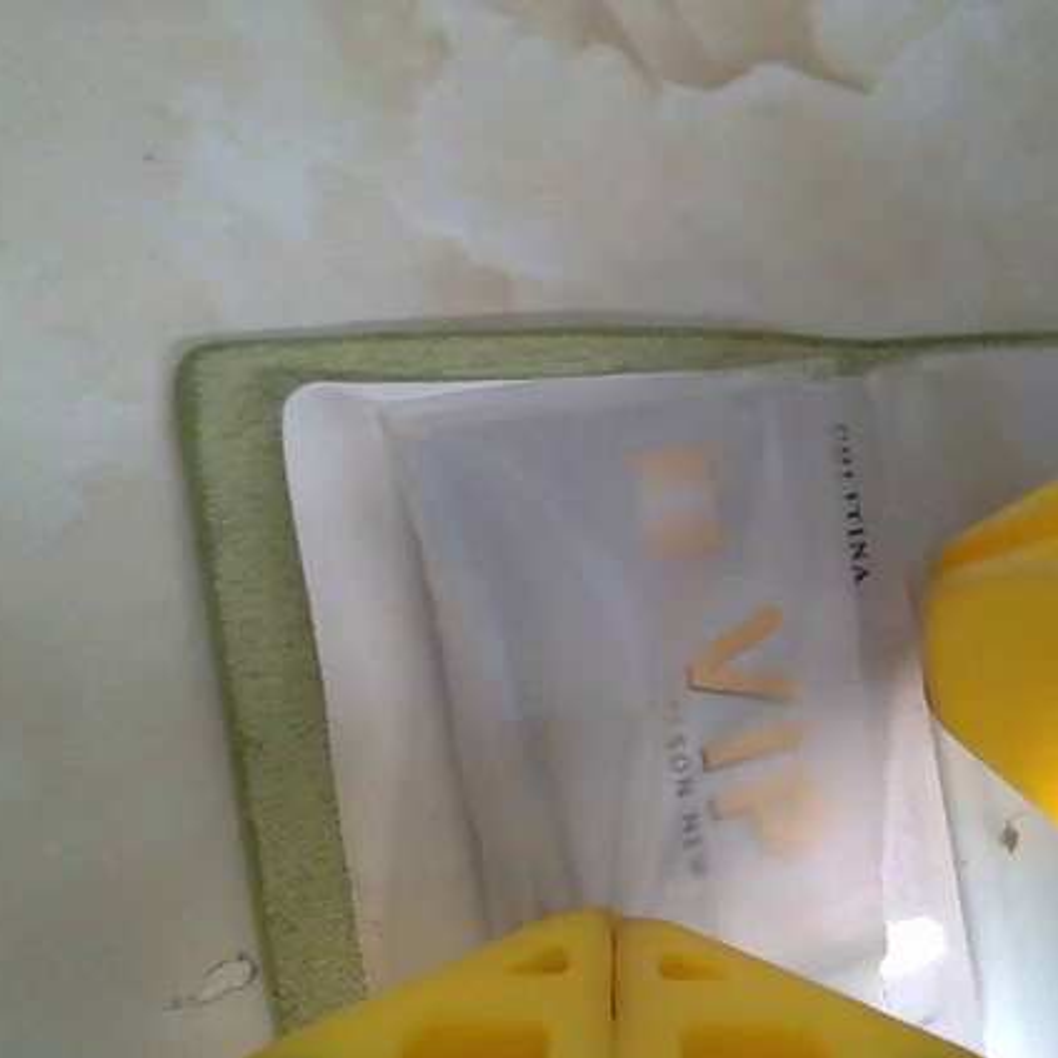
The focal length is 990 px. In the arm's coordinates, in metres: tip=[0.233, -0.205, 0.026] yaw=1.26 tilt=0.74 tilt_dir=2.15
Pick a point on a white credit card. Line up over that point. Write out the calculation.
White credit card: pixel (686, 639)
Spot straight below the gripper: (551, 938)
Error right in the picture ≈ 0.011 m
Error up in the picture ≈ 0.032 m
Picture right, in the arm's axes = (cos(yaw), sin(yaw)) = (cos(1.26), sin(1.26)) = (0.306, 0.952)
Picture up, in the arm's axes = (-sin(yaw), cos(yaw)) = (-0.952, 0.306)
Move = error right × picture right + error up × picture up = 0.011 × (0.306, 0.952) + 0.032 × (-0.952, 0.306) = (-0.027, 0.020) m
New position = tip + move = (0.233, -0.205) + (-0.027, 0.020) = (0.206, -0.185) m
Distance to move = √((-0.027)² + 0.020²) = 0.034 m
Lined up already (within 0.02 m)? 0.034 ≥ 0.02, so no
